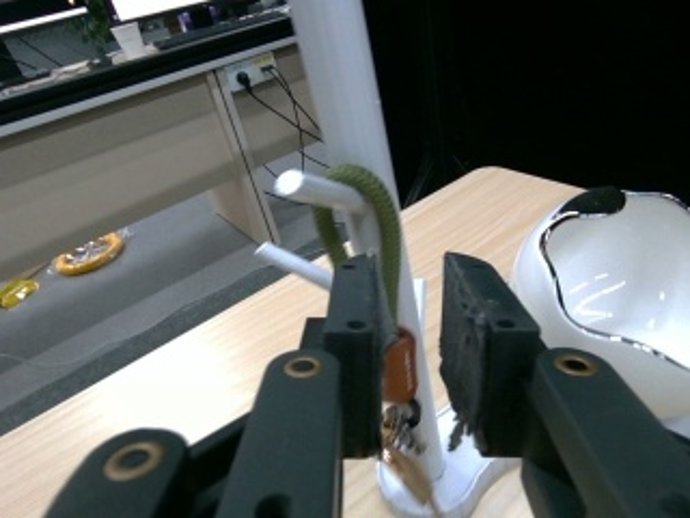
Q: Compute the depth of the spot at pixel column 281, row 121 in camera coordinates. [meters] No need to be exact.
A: 1.75
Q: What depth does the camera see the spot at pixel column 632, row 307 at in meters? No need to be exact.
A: 0.29
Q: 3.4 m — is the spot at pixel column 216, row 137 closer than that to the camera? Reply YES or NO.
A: YES.
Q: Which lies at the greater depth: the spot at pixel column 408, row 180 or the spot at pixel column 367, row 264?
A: spot at pixel column 408, row 180
